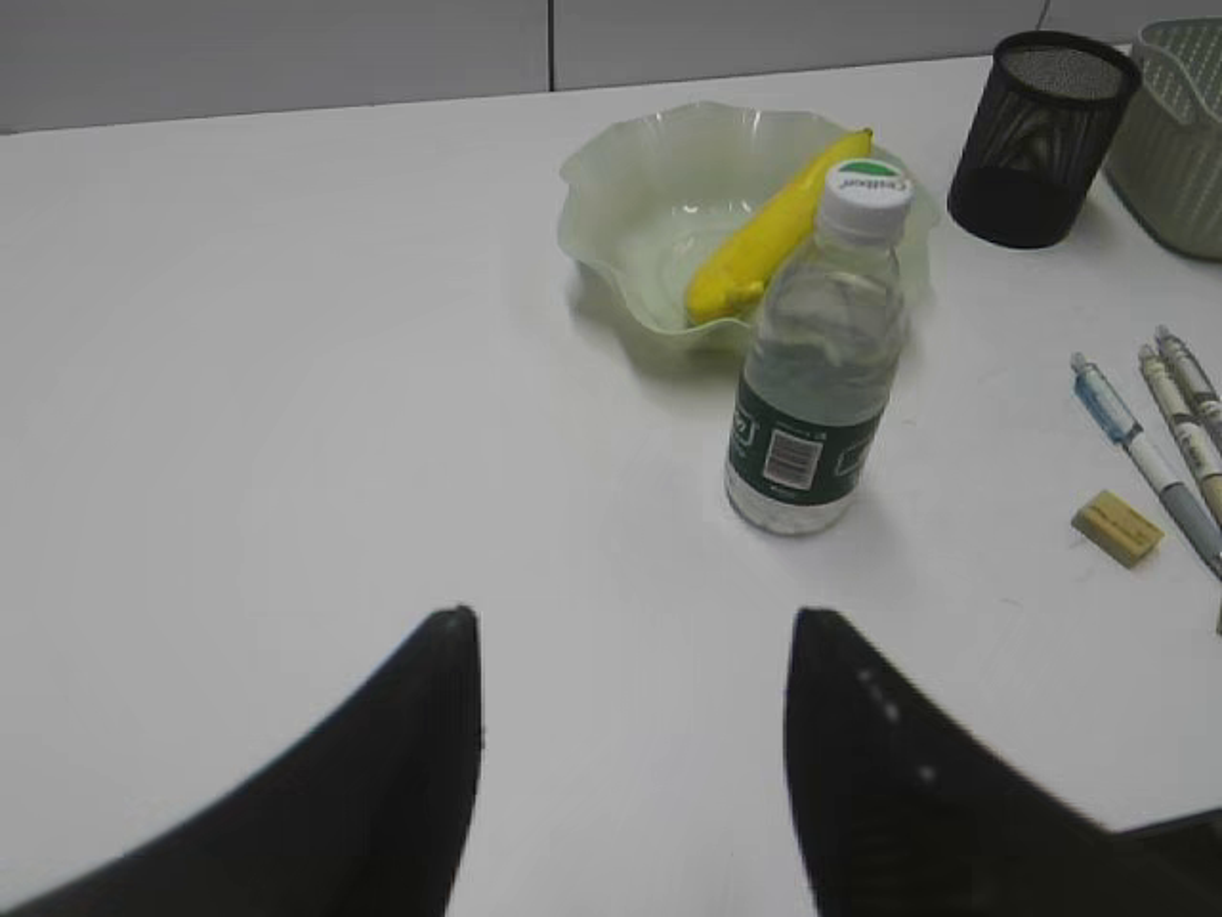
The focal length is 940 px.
Prompt: Which side, left or right, should the arm veer to avoid clipping the bottle at (833,323)?
Response: left

Prompt: A gripper sweeps horizontally across the image from the right edge to the left edge. Which does it pass first, the eraser at (1104,520) or the bottle at (833,323)?
Response: the eraser

Prompt: Lit by the same flash from equal distance, which of the eraser at (1104,520) or the bottle at (833,323) would block less of the light?
Response: the eraser

